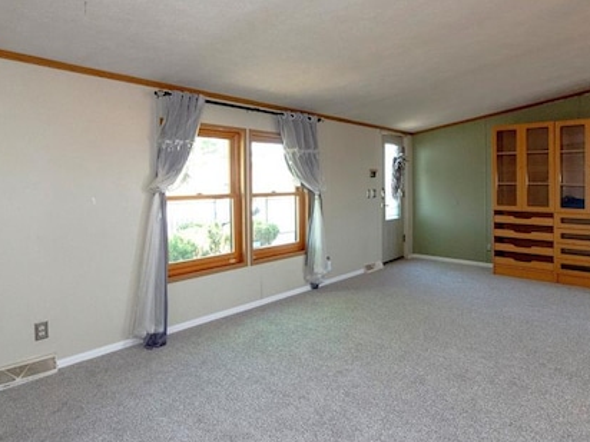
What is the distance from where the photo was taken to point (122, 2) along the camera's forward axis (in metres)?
2.13

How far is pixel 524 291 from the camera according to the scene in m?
4.91

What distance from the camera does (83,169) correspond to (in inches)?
121

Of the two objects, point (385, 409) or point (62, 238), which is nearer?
point (385, 409)

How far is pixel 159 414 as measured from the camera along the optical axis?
240cm

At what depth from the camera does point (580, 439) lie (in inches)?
81.8

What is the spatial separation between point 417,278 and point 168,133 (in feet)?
12.7

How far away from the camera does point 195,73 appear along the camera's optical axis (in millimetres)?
3272

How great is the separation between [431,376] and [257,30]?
2599 mm

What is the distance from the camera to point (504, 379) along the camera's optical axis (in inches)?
107

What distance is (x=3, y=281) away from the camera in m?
2.76

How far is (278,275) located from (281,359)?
1657 millimetres

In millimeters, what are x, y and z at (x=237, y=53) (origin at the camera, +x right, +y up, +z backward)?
(-429, 1248, -2938)

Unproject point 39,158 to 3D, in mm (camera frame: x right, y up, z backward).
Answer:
(-1795, 449, -2850)

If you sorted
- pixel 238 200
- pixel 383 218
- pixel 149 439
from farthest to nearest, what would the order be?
pixel 383 218 > pixel 238 200 > pixel 149 439

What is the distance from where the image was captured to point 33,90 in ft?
9.15

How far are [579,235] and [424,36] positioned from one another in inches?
148

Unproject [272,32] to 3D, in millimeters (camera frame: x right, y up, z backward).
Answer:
(-149, 1278, -2655)

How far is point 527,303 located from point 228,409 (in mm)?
3517

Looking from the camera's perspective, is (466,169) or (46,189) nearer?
(46,189)

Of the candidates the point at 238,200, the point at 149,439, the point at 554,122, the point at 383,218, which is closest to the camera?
the point at 149,439

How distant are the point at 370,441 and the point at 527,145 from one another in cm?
489

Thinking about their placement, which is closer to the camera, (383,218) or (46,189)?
(46,189)
